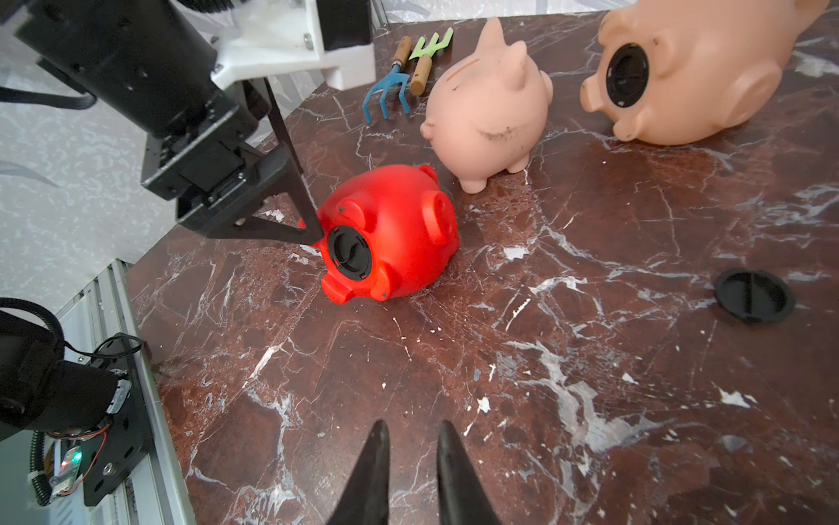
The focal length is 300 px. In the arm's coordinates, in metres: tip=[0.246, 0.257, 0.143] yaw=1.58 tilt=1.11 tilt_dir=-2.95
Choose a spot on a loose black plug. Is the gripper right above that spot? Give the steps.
Loose black plug: at (754, 295)
Where the gripper would land: (482, 462)
Gap right in the picture ≈ 0.186 m
Gap up in the picture ≈ 0.082 m
Picture right, in the arm's axes = (cos(yaw), sin(yaw)) = (cos(1.58), sin(1.58)) = (-0.009, 1.000)
Picture up, in the arm's axes = (-sin(yaw), cos(yaw)) = (-1.000, -0.009)
Move = gap right × picture right + gap up × picture up = 0.186 × (-0.009, 1.000) + 0.082 × (-1.000, -0.009) = (-0.084, 0.185) m
New position = tip + move = (0.246, 0.257) + (-0.084, 0.185) = (0.162, 0.442) m
Distance to move = √((-0.084)² + 0.185²) = 0.203 m
Lined up (within 0.02 m)? 0.203 ≥ 0.02, so no
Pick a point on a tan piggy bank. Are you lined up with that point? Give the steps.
Tan piggy bank: at (489, 122)
Where the gripper would land: (482, 462)
Gap right in the picture ≈ 0.050 m
Gap up in the picture ≈ 0.227 m
Picture right, in the arm's axes = (cos(yaw), sin(yaw)) = (cos(1.58), sin(1.58)) = (-0.009, 1.000)
Picture up, in the arm's axes = (-sin(yaw), cos(yaw)) = (-1.000, -0.009)
Move = gap right × picture right + gap up × picture up = 0.050 × (-0.009, 1.000) + 0.227 × (-1.000, -0.009) = (-0.227, 0.048) m
New position = tip + move = (0.246, 0.257) + (-0.227, 0.048) = (0.019, 0.305) m
Distance to move = √((-0.227)² + 0.048²) = 0.232 m
Lined up (within 0.02 m)? 0.232 ≥ 0.02, so no
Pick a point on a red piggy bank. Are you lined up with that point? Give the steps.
Red piggy bank: at (400, 244)
Where the gripper would land: (482, 462)
Gap right in the picture ≈ -0.028 m
Gap up in the picture ≈ 0.119 m
Picture right, in the arm's axes = (cos(yaw), sin(yaw)) = (cos(1.58), sin(1.58)) = (-0.009, 1.000)
Picture up, in the arm's axes = (-sin(yaw), cos(yaw)) = (-1.000, -0.009)
Move = gap right × picture right + gap up × picture up = -0.028 × (-0.009, 1.000) + 0.119 × (-1.000, -0.009) = (-0.119, -0.029) m
New position = tip + move = (0.246, 0.257) + (-0.119, -0.029) = (0.127, 0.228) m
Distance to move = √((-0.119)² + (-0.029)²) = 0.122 m
Lined up (within 0.02 m)? 0.122 ≥ 0.02, so no
